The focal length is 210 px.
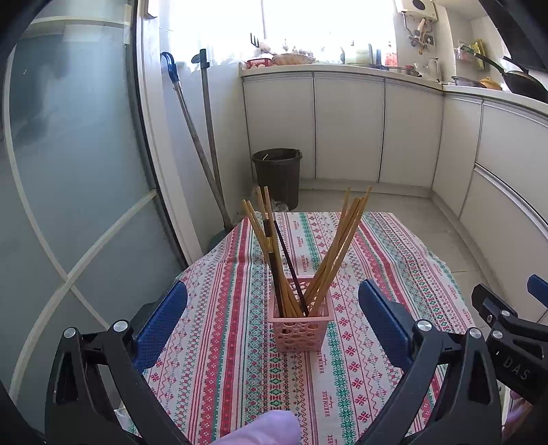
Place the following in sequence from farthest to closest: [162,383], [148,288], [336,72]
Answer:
1. [336,72]
2. [148,288]
3. [162,383]

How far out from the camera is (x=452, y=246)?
75.7 centimetres

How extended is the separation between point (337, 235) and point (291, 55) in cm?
121.7

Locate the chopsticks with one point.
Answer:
[291, 268]

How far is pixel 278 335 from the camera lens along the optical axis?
25.1 centimetres

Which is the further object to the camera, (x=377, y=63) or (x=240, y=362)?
(x=377, y=63)

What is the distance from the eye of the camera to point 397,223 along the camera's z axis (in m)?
0.528

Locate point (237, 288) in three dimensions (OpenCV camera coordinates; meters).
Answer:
(-0.072, 0.126, 0.398)

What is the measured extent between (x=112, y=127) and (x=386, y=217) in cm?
68.6

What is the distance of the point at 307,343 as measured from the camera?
260 millimetres

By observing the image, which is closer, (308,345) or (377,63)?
(308,345)

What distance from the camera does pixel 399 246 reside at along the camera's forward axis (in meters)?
0.442

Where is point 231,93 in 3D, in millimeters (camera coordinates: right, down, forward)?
(-212, -652, 903)

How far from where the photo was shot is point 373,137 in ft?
3.392

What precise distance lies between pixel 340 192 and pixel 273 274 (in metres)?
1.111

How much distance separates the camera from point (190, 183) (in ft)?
2.109

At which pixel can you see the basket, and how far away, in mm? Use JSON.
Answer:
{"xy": [301, 330], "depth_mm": 237}

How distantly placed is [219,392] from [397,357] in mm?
279

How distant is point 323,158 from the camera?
1.177 metres
